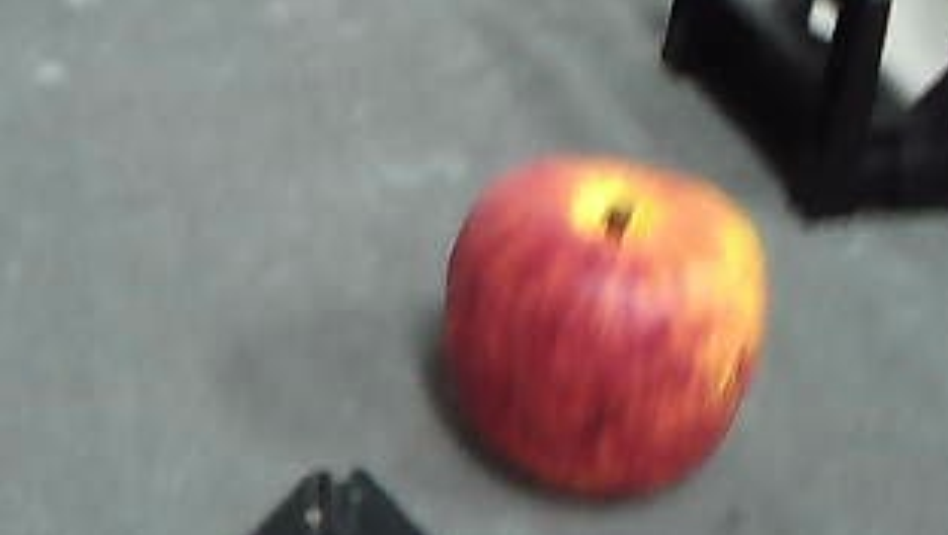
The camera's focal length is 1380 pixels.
Q1. What's the apple at pixel <606, 281>'s width? No need to be exact.
A1. approx. 70 millimeters

